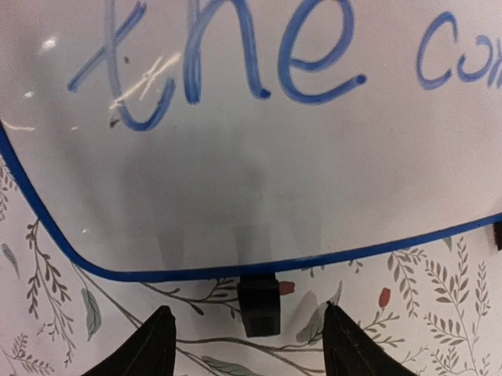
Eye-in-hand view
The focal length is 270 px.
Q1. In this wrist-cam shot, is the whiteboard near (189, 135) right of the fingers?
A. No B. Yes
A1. A

